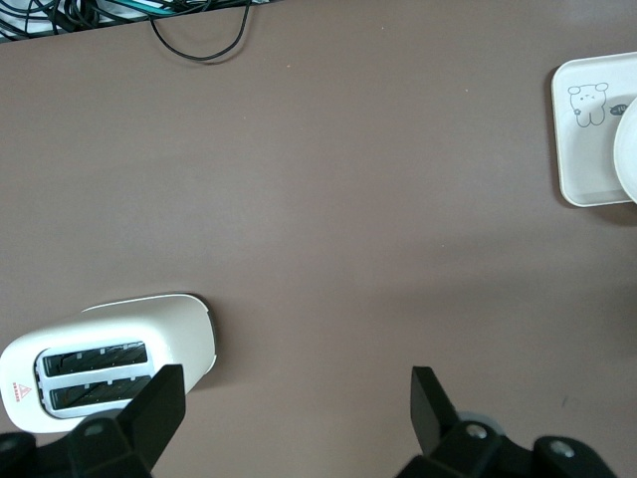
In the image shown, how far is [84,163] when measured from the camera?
0.61m

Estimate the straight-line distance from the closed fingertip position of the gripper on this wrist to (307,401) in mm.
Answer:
493

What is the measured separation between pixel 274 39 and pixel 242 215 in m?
0.28

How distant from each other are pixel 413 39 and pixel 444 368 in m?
0.52

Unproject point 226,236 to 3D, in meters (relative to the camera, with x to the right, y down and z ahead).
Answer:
(-0.150, -0.011, 0.610)

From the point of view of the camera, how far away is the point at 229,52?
0.60m

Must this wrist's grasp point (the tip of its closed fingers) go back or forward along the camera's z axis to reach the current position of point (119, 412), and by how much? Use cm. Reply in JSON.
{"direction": "back", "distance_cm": 4.8}

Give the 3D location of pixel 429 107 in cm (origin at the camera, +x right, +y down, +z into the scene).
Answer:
(16.6, -21.0, 59.2)

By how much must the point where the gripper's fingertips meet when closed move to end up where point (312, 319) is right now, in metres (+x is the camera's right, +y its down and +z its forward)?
(-0.005, 0.058, 0.448)

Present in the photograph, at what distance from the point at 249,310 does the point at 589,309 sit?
21.07 inches

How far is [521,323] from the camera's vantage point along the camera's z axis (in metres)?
0.60

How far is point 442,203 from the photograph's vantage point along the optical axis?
59.8 centimetres

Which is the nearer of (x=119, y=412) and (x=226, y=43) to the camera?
(x=119, y=412)

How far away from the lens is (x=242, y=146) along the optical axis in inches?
23.74

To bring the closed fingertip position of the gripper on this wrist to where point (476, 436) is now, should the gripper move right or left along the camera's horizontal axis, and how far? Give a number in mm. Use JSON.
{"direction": "right", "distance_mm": 52}

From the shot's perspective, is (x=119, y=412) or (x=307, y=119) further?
(x=307, y=119)

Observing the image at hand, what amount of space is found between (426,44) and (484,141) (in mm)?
174

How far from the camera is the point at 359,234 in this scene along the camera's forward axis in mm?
604

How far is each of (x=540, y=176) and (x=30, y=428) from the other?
79.0 centimetres

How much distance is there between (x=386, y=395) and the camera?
0.61 m

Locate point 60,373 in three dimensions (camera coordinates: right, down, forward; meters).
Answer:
(-0.336, 0.168, 0.492)

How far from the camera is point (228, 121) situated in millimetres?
602

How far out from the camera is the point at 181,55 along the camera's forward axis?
23.55 inches

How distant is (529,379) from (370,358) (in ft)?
0.83
